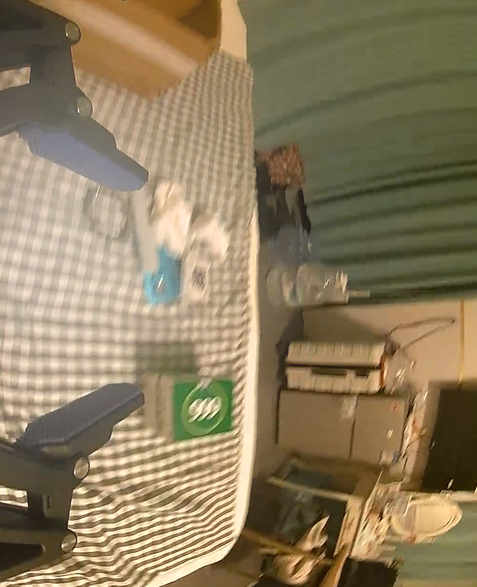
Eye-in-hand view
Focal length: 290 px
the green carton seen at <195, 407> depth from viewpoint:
0.308 m.
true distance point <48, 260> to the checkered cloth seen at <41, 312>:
0.056 m.
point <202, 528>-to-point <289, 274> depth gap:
1.225 m.
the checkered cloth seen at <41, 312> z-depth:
0.254 m.
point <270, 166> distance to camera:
1.666 m.
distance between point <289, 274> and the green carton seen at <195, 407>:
1.353 m.
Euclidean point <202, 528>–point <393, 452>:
1.375 m.
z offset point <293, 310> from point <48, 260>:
1.691 m.
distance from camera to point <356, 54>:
0.827 m.
